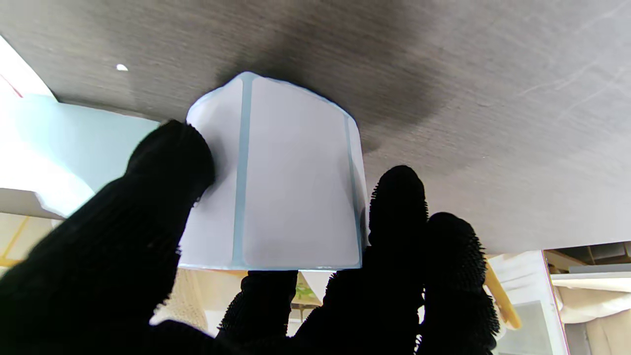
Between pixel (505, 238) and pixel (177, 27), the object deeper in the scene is pixel (505, 238).
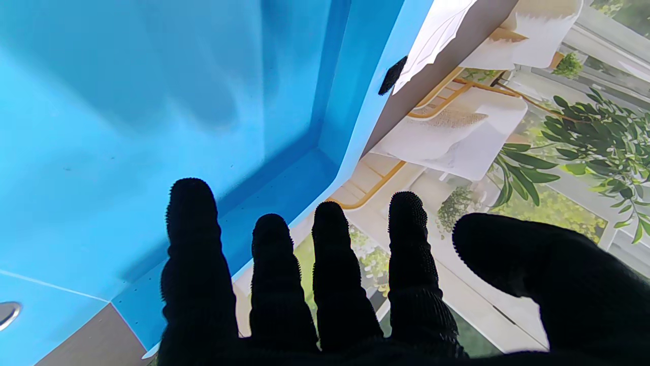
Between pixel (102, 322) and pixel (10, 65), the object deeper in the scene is pixel (102, 322).
